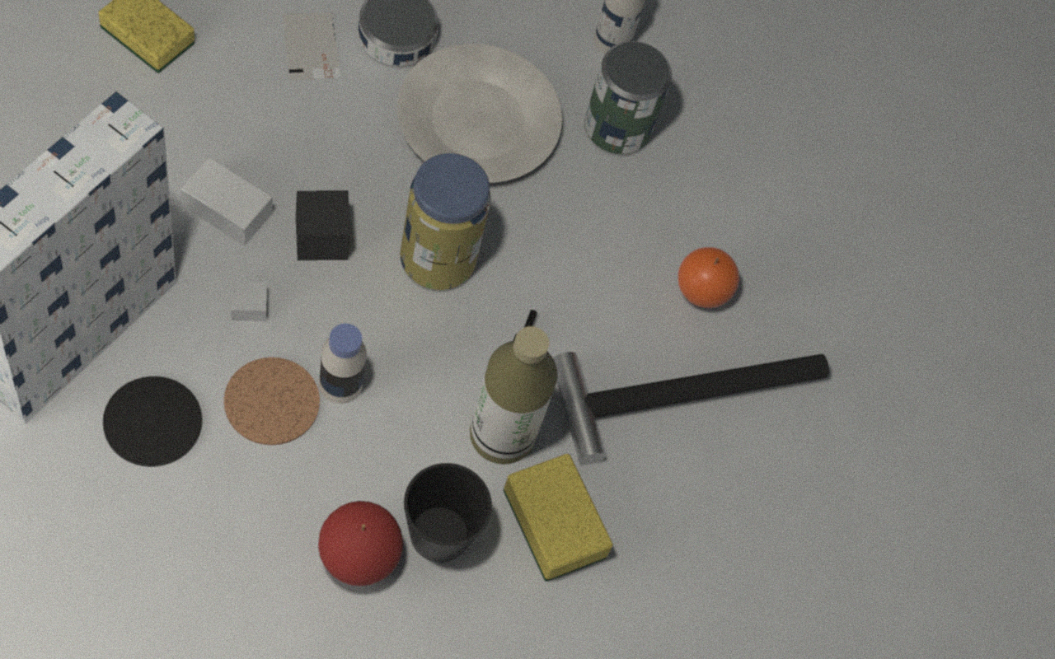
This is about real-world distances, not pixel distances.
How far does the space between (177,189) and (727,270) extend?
56.2 cm

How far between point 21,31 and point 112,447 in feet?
1.600

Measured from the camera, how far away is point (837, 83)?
6.387 feet

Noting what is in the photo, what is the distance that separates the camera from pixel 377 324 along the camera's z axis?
1.729 metres

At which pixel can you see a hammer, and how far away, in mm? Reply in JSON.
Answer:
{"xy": [665, 393], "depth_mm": 1712}

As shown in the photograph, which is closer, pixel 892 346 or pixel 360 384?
pixel 360 384

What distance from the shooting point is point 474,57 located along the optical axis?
6.153 feet

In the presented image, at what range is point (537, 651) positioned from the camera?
1.600 meters

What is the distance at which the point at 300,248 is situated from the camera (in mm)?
1727

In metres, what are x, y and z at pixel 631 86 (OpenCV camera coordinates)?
(0.106, -0.246, 1.769)

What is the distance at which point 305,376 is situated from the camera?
1.688m

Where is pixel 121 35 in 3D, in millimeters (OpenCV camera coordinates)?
(-424, -307, 1819)

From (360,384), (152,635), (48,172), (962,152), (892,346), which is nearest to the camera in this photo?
(48,172)

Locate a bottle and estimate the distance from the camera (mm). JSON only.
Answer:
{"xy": [342, 364], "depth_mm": 1616}

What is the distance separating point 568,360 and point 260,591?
0.373 m

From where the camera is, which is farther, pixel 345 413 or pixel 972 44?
pixel 972 44

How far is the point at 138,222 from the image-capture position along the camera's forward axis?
1552 mm

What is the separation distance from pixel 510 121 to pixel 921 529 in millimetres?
600

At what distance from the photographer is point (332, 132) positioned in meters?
1.823
